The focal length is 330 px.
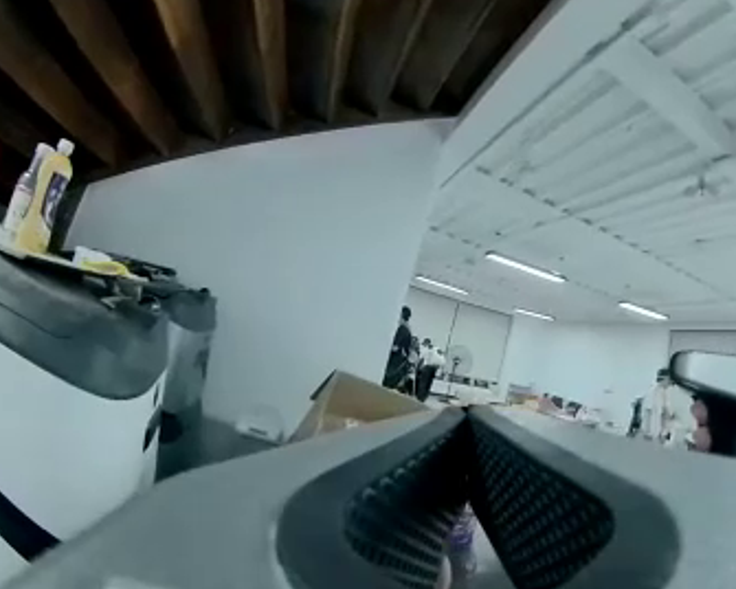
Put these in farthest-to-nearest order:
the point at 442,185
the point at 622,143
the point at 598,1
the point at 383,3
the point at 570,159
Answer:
the point at 442,185, the point at 570,159, the point at 622,143, the point at 383,3, the point at 598,1

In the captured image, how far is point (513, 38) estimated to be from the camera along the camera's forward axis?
1146 millimetres

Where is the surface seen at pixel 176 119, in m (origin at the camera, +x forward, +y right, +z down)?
(1.468, -0.973, -0.788)

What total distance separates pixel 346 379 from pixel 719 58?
2221 millimetres

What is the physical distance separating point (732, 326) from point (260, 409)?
620.6cm

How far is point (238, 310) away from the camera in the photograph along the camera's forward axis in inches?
65.81

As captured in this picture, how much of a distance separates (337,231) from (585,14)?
149.9 cm

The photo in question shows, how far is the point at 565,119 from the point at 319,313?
1.825m

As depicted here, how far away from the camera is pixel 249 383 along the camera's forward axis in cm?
166.8

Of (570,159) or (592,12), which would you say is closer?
(592,12)

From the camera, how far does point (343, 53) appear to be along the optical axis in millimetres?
1187

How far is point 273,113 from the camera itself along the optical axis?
146.9 centimetres

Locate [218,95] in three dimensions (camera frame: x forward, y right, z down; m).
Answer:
(1.343, -0.715, -0.840)

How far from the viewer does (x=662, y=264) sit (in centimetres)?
277.0

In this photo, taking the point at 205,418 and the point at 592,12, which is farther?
the point at 205,418

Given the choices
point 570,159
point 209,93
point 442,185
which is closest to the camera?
point 209,93

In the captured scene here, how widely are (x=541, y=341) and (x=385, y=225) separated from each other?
503.0 centimetres

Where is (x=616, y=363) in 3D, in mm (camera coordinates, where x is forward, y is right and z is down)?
(4687, 4167, 1382)

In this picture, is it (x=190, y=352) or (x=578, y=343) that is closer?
(x=190, y=352)

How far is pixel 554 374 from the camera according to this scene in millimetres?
5301

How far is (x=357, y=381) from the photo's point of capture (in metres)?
1.425

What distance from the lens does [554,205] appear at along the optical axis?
8.556 ft

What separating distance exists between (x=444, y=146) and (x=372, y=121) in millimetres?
501
